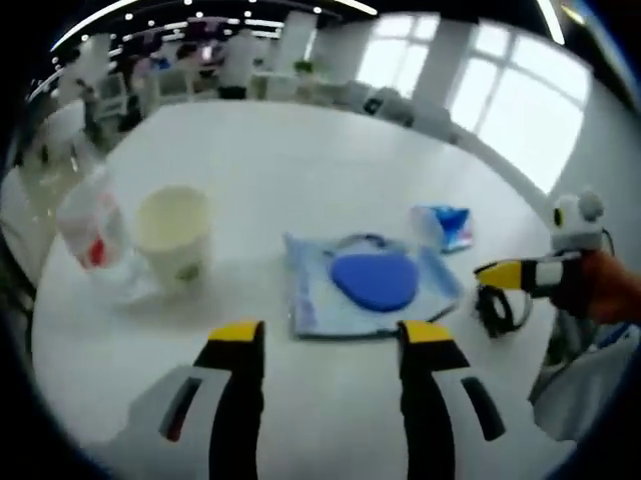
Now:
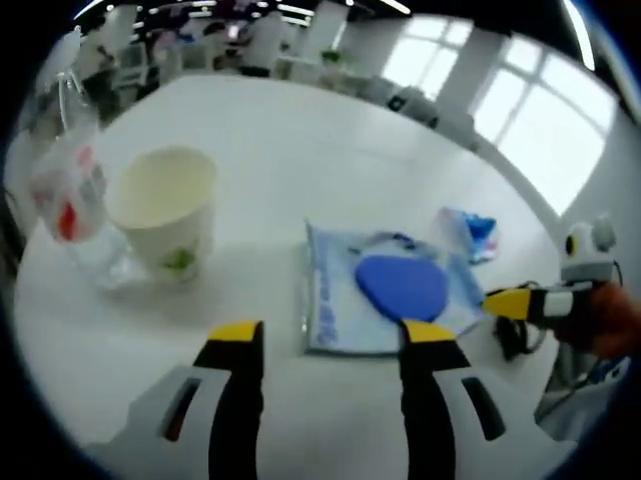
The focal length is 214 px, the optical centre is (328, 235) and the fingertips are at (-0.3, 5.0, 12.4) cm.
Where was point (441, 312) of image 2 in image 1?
[412, 299]
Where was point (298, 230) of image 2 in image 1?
[279, 242]
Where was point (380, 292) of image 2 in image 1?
[354, 286]
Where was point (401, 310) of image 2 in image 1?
[374, 299]
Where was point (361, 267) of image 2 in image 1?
[335, 267]
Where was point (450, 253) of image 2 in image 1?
[421, 246]
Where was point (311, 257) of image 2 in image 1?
[292, 262]
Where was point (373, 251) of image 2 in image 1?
[346, 252]
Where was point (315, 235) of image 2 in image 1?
[294, 244]
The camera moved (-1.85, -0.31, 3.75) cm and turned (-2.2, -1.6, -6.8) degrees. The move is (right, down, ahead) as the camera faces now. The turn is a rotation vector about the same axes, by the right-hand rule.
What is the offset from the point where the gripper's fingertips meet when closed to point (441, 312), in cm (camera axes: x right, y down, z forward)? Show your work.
In image 1: (412, 299)
Lens distortion: too large to triangulate
Depth by eye ≈ 17.8 cm
Right of the camera ≈ 11.0 cm
Down from the camera ≈ 7.5 cm
From the fingertips = (right, down, depth) - fingertips = (11.0, 7.5, 17.8) - (-0.3, 5.0, 12.4) = (11.3, 2.5, 5.4) cm
Would the fingertips close on that exact spot? no
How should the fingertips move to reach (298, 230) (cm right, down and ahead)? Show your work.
In image 1: (279, 242)
Lens distortion: too large to triangulate
Depth by eye ≈ 20.1 cm
Right of the camera = (x - centre x) × depth / focal length = (298 - 328) × 20.1 / 214 = -2.8 cm
Down from the camera = (y - centre y) × depth / focal length = (230 - 235) × 20.1 / 214 = -0.5 cm
From the fingertips = (right, down, depth) - fingertips = (-2.8, -0.5, 20.1) - (-0.3, 5.0, 12.4) = (-2.5, -5.5, 7.7) cm
Would the fingertips close on that exact spot? no
